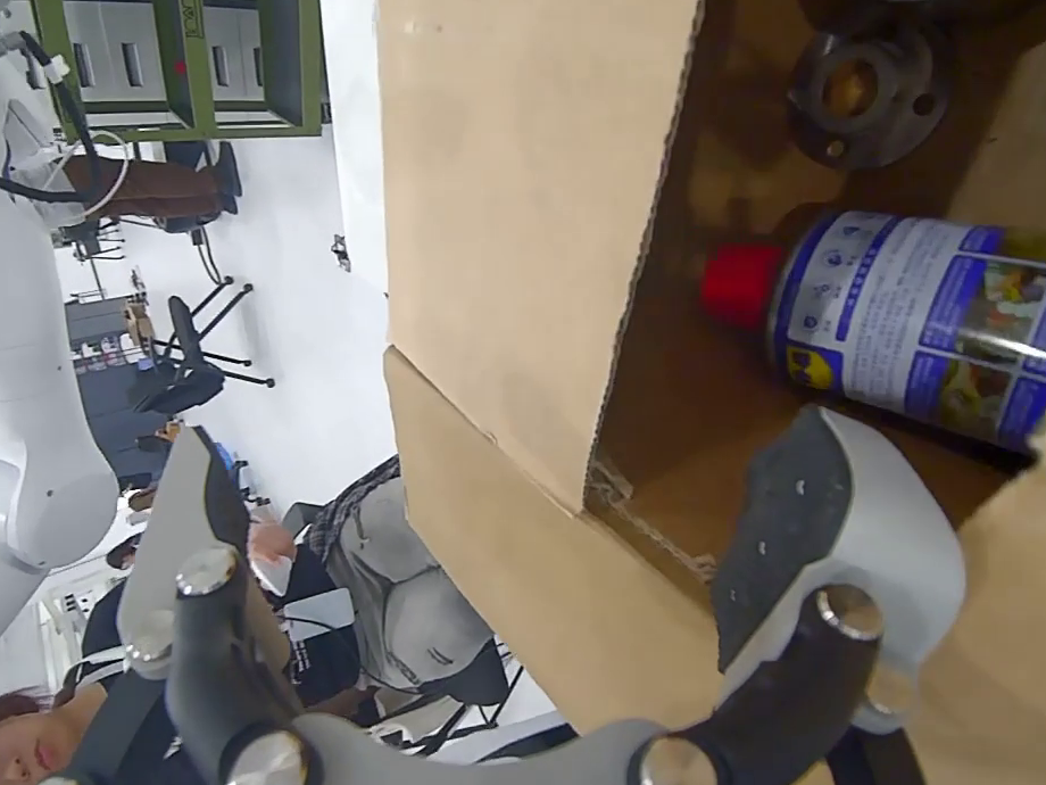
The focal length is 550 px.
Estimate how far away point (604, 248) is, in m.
0.109
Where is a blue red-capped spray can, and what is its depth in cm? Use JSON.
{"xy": [927, 325], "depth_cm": 14.8}
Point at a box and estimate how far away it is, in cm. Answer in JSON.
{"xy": [517, 165], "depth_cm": 12.2}
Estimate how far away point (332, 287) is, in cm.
219.7
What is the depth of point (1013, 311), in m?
0.132
